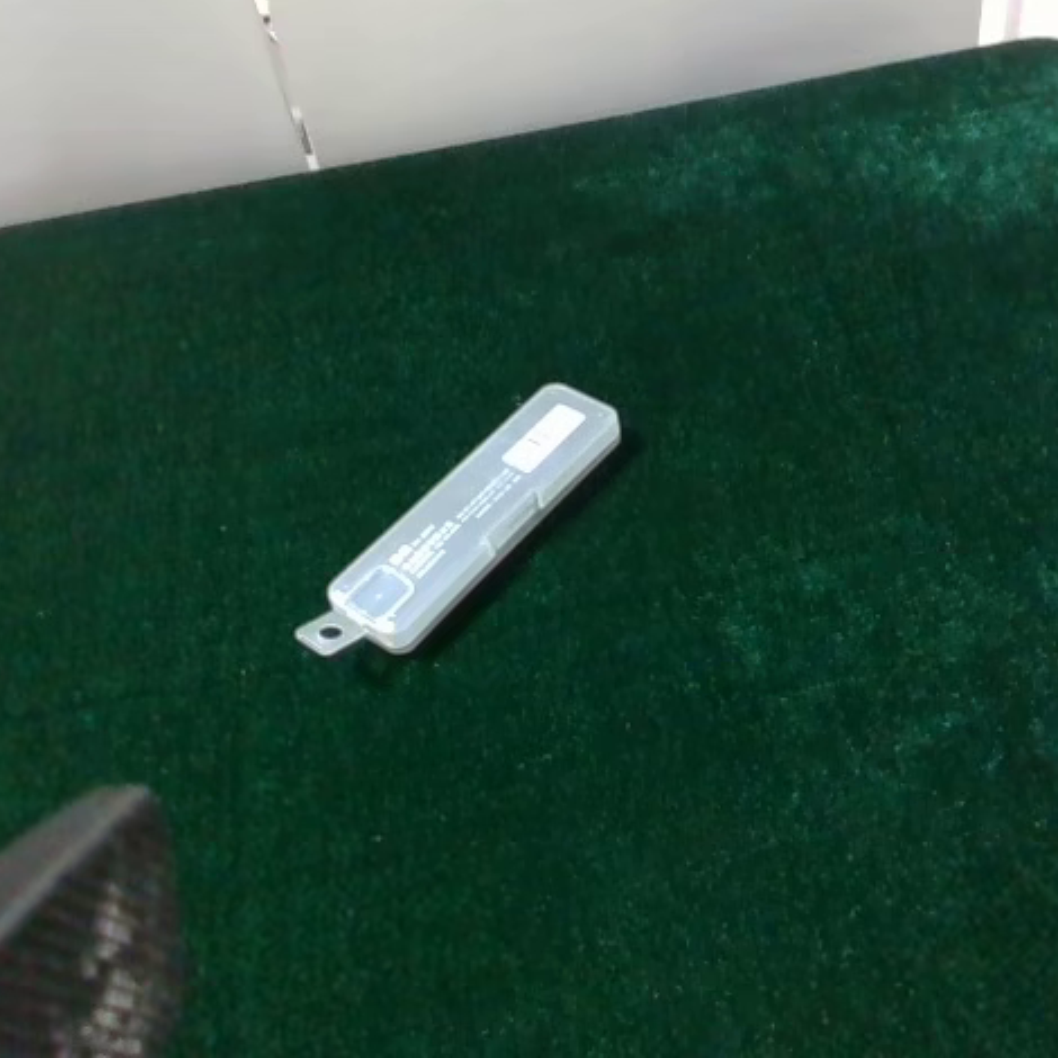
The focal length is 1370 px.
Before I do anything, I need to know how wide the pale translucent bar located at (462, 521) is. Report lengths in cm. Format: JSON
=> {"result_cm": 3.9}
